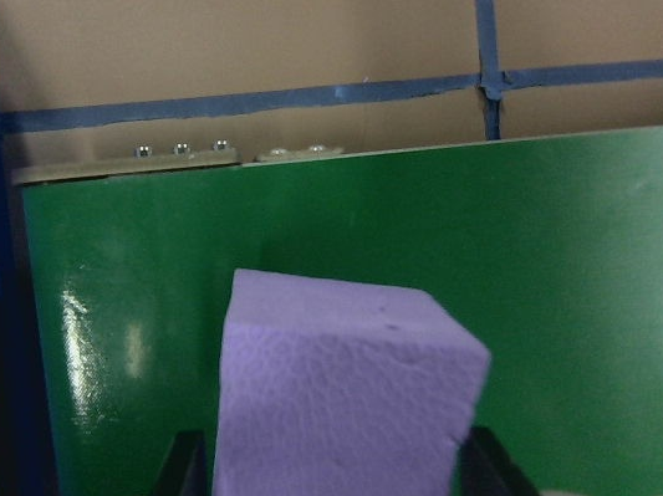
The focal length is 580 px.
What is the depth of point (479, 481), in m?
0.133
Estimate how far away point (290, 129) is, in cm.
27.7
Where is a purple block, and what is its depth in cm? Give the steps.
Location: (352, 382)
Edge pixels: (220, 407), (468, 427)
Size in pixels = sqrt((468 - 220)^2 + (427 - 407)^2) = 249 px
Actual size ≈ 5.9 cm
Depth = focal length * actual size / size in pixels = 580 * 5.9 / 249 = 13.7 cm
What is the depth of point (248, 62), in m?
0.274
